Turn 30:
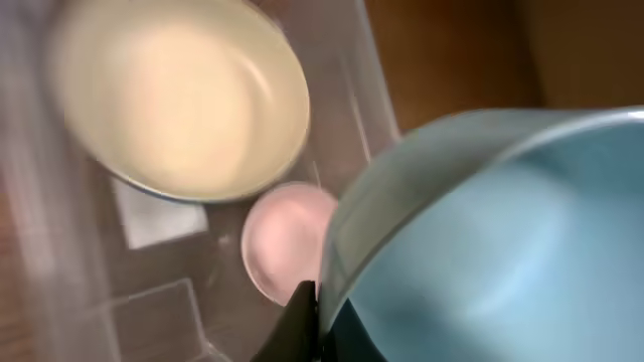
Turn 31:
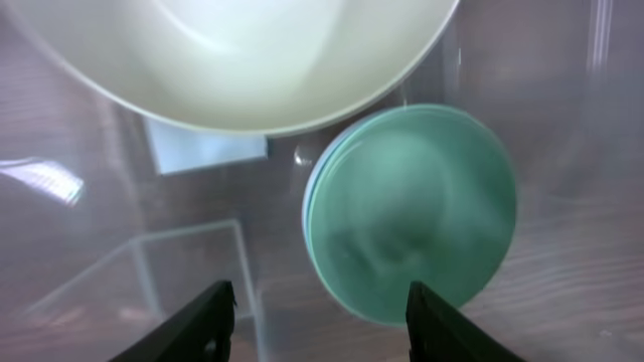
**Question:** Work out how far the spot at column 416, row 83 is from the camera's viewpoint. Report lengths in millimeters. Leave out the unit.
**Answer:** 226

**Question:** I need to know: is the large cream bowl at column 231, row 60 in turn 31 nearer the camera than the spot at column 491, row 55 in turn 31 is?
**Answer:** yes

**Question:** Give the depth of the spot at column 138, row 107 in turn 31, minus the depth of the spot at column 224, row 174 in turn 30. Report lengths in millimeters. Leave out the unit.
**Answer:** -197

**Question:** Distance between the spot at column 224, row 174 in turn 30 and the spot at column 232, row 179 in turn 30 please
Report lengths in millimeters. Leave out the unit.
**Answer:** 11

